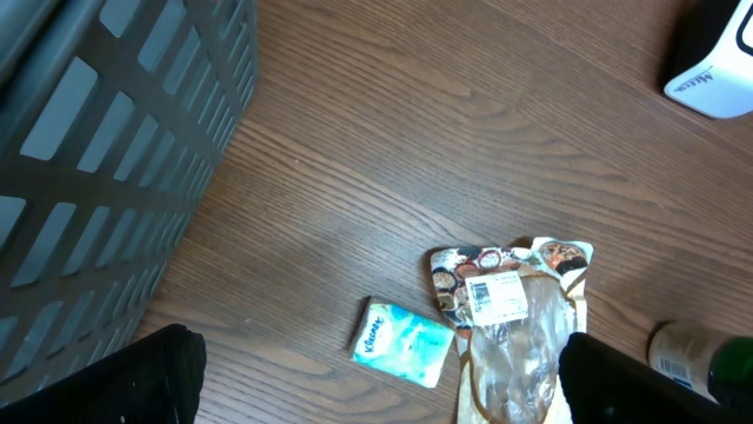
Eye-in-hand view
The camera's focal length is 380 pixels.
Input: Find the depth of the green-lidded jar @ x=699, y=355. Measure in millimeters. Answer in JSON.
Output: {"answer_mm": 325}
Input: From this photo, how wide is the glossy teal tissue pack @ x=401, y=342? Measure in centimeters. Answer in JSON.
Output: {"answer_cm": 5.2}
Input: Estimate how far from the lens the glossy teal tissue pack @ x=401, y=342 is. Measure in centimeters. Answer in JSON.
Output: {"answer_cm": 30.9}
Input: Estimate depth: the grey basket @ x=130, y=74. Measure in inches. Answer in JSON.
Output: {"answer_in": 5.0}
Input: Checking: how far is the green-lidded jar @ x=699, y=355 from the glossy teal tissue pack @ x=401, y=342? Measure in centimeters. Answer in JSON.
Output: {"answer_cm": 25.8}
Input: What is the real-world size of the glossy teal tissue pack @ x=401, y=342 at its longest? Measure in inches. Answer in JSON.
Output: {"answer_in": 2.9}
